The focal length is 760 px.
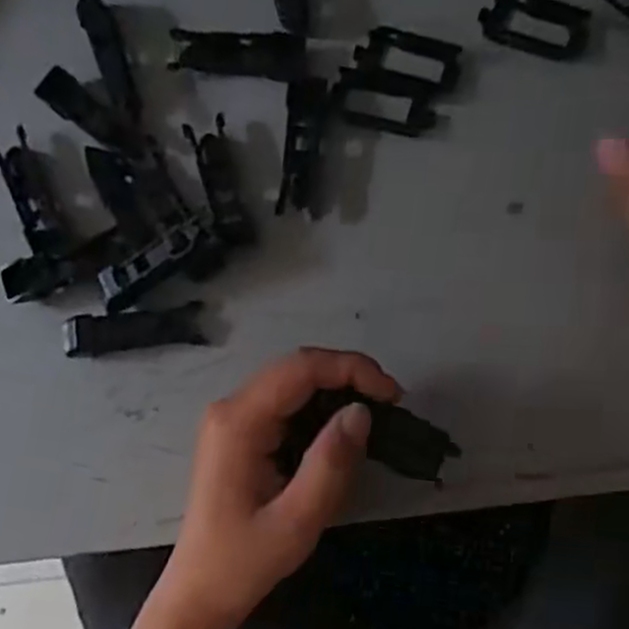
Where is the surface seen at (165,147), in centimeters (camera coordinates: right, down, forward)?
(-7.3, -8.1, 37.8)

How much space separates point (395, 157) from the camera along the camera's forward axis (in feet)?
1.224

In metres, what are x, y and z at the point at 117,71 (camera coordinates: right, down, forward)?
(-0.099, -0.121, 0.388)

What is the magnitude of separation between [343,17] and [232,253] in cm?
12.7

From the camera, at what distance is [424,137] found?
375mm

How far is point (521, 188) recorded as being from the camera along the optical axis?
14.49 inches

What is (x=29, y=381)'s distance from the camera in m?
0.363

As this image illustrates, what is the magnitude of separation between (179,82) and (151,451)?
183mm

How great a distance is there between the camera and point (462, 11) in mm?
381

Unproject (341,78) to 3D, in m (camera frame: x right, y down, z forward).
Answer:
(0.013, -0.114, 0.379)

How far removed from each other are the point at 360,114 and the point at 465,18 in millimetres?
68

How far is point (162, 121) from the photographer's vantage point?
15.01 inches

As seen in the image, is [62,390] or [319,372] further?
[62,390]

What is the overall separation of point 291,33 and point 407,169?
8.8 centimetres

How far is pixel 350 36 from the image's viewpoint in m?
0.382

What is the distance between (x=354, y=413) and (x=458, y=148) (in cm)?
15.3

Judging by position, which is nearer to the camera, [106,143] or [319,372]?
[319,372]

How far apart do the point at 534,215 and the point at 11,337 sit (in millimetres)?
256

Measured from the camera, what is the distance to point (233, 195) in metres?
0.372

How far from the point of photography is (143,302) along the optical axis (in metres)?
0.359

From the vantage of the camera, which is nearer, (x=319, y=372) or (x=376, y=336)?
(x=319, y=372)
